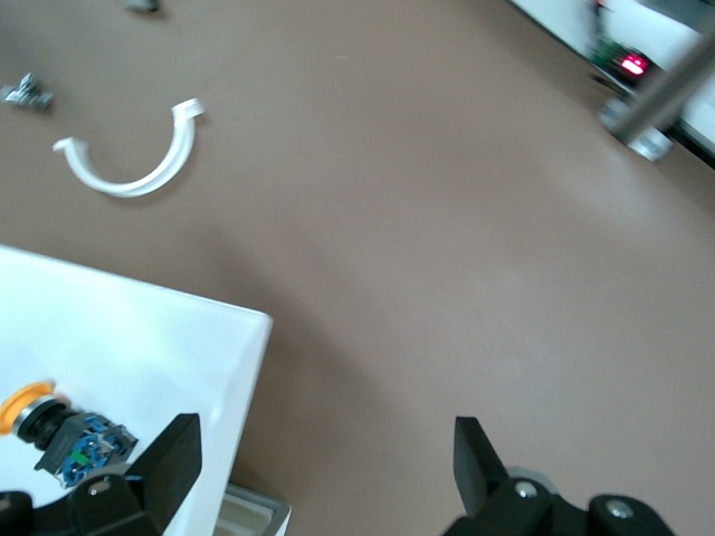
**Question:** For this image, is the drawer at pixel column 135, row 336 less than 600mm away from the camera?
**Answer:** yes

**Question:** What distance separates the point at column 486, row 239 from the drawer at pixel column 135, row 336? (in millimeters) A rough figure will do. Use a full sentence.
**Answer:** A string stretched from the point at column 486, row 239 to the drawer at pixel column 135, row 336 would measure 370mm.

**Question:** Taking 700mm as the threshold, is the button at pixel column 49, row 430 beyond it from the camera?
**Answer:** no

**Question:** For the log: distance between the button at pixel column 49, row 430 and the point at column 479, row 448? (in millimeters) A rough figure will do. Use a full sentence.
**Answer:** The real-world distance between the button at pixel column 49, row 430 and the point at column 479, row 448 is approximately 284mm.

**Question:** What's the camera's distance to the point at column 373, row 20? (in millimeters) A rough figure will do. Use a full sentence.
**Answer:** The distance between the lens and the point at column 373, row 20 is 555mm.

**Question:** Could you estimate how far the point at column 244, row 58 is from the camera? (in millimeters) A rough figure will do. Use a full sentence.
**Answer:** The point at column 244, row 58 has a depth from the camera of 568mm.

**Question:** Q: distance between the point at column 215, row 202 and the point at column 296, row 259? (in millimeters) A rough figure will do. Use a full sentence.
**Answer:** The Euclidean distance from the point at column 215, row 202 to the point at column 296, row 259 measures 130mm.

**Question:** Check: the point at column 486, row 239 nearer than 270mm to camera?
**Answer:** no

